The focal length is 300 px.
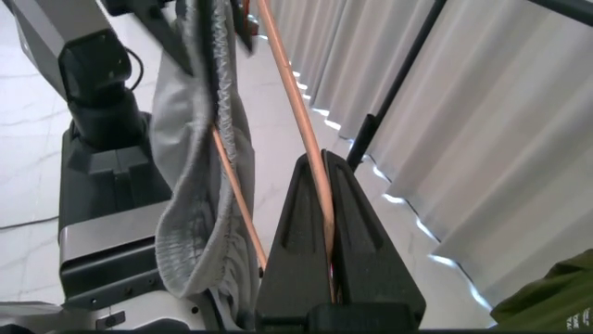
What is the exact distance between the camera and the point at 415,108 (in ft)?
5.080

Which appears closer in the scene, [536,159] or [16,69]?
[536,159]

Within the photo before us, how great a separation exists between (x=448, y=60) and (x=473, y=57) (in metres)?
0.132

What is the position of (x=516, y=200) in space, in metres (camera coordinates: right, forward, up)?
(0.889, 1.175, -0.138)

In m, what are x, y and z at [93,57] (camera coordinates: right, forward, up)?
(-0.256, 0.374, 0.139)

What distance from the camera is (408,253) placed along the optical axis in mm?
1463

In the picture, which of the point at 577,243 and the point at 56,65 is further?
the point at 577,243

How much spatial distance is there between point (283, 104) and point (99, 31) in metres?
1.809

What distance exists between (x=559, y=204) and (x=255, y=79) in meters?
1.971

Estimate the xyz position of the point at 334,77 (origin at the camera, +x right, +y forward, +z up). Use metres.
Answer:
(0.276, 2.033, 0.608)

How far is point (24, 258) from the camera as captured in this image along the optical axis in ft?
3.347

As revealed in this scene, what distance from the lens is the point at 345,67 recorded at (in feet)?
6.269

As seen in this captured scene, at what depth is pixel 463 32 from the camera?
1247mm

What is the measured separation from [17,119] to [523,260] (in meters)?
2.402

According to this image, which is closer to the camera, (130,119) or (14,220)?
(130,119)

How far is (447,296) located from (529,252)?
38.8cm

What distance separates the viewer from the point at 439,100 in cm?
139.5

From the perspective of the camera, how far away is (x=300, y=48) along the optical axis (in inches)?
94.64

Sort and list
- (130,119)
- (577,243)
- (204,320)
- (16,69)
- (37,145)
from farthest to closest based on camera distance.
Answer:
1. (16,69)
2. (37,145)
3. (577,243)
4. (130,119)
5. (204,320)

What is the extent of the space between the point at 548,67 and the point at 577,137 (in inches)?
10.22

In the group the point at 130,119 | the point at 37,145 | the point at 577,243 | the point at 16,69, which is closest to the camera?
the point at 130,119

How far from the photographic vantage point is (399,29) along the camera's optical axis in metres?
1.509

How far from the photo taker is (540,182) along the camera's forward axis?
3.593ft
